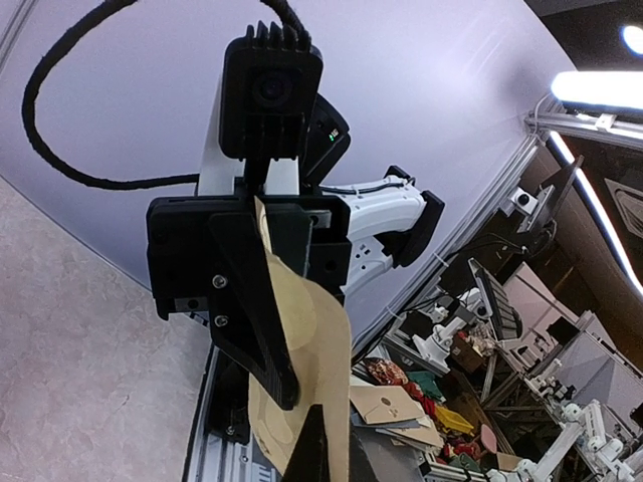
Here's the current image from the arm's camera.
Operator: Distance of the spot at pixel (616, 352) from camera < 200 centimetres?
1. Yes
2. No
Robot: 2
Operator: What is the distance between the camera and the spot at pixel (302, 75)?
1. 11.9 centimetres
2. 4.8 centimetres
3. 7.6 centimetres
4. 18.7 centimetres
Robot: 1
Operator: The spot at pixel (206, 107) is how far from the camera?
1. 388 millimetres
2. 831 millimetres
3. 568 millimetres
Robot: 3
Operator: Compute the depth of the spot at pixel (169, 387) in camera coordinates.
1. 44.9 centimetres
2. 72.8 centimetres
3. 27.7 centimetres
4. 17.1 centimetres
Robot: 1
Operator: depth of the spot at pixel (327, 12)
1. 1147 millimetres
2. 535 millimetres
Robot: 2
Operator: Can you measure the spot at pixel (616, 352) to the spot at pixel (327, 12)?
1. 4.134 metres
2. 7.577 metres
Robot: 1
